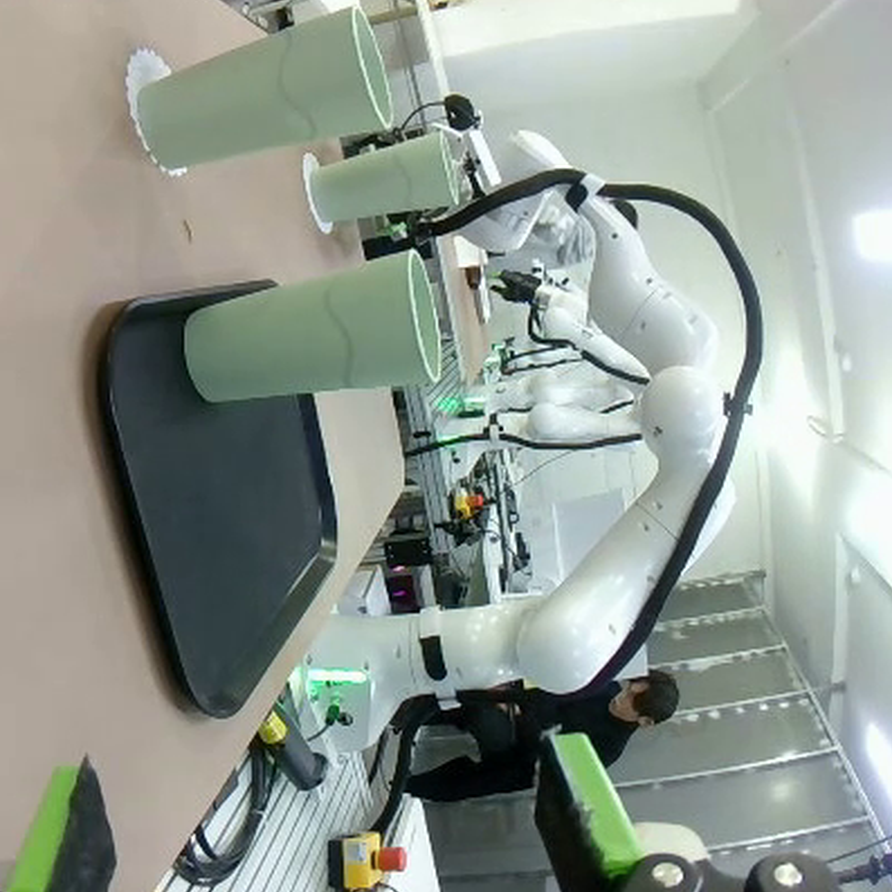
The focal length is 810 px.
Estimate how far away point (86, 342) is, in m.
0.42
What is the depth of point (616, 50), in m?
3.73
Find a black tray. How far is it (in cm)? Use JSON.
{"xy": [228, 490], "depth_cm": 56.9}
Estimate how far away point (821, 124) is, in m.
3.00
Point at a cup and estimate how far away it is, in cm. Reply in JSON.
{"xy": [362, 324], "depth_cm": 48.2}
